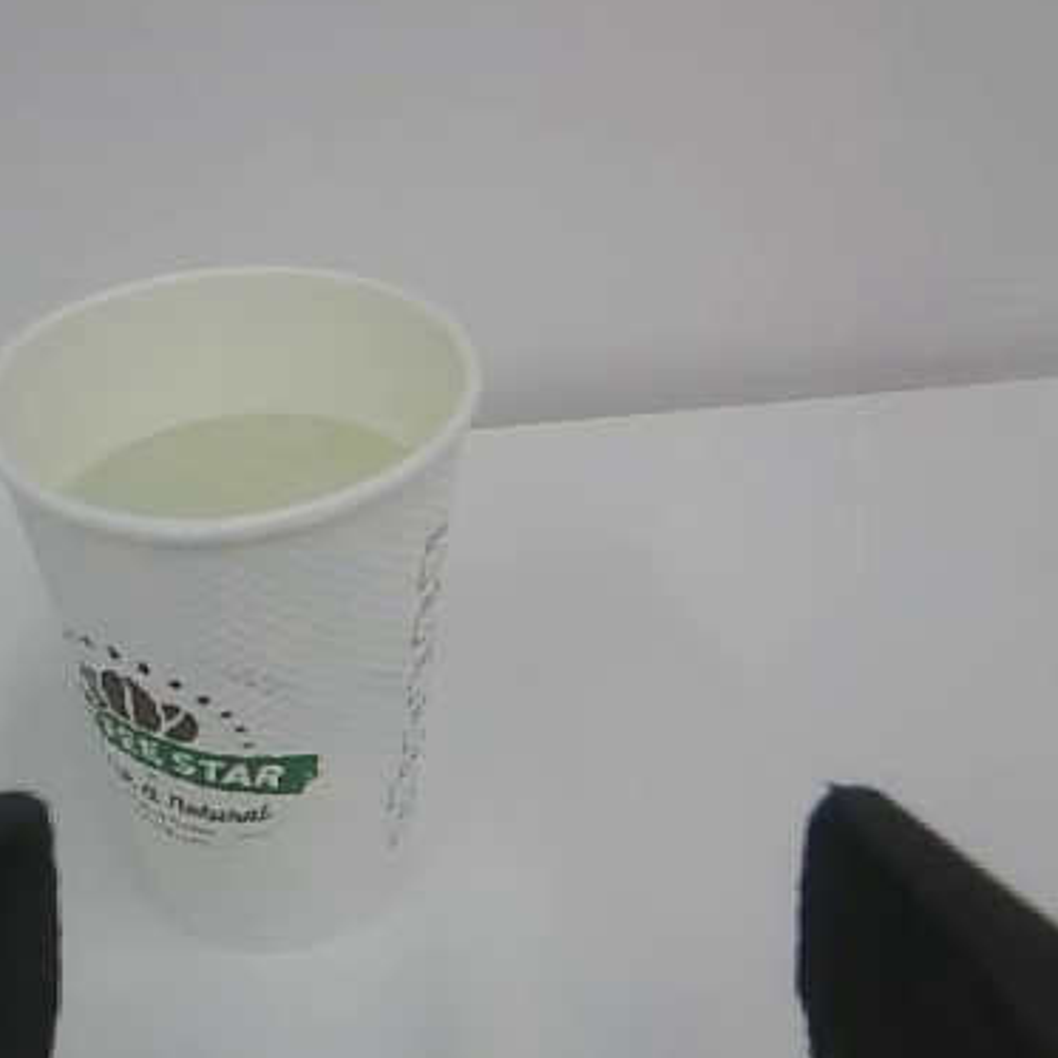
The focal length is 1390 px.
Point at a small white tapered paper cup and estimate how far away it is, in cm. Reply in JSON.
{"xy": [242, 602], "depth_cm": 20.9}
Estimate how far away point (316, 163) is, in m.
0.386
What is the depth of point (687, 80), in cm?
38.6
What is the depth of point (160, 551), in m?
0.200
